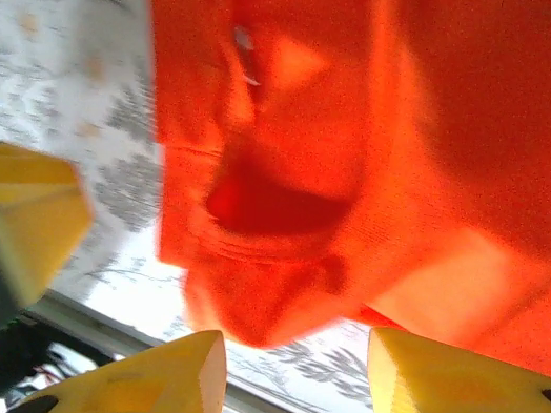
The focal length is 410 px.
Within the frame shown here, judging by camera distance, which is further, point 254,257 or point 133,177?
point 133,177

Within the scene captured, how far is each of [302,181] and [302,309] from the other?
0.061 meters

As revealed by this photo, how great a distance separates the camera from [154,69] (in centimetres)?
23.2

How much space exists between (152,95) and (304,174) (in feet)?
0.381

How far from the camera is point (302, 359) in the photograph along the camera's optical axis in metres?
0.274

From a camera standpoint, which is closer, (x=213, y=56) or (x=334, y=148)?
(x=334, y=148)

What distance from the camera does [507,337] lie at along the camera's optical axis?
0.179 m

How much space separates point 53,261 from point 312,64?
0.425ft

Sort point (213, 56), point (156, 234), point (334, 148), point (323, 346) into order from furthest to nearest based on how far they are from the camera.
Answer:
point (156, 234)
point (323, 346)
point (213, 56)
point (334, 148)

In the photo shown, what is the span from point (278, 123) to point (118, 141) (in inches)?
5.11

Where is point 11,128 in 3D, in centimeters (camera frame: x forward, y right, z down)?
(31.2, -19.9, -5.9)

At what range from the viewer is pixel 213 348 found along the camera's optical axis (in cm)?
8.3

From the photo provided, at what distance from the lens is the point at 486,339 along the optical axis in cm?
18.3

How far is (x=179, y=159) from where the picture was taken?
9.85 inches

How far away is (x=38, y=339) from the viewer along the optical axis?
0.378 m

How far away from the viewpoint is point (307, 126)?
192 millimetres

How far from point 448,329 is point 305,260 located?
0.074 meters

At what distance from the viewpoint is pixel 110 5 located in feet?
0.800

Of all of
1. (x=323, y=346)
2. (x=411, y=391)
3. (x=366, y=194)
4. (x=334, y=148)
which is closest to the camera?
(x=411, y=391)

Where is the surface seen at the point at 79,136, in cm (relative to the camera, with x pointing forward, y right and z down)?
(28.8, -13.6, -4.9)

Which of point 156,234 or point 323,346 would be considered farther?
point 156,234

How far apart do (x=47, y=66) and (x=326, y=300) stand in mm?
244

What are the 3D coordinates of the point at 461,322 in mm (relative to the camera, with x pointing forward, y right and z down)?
(182, 83, 52)
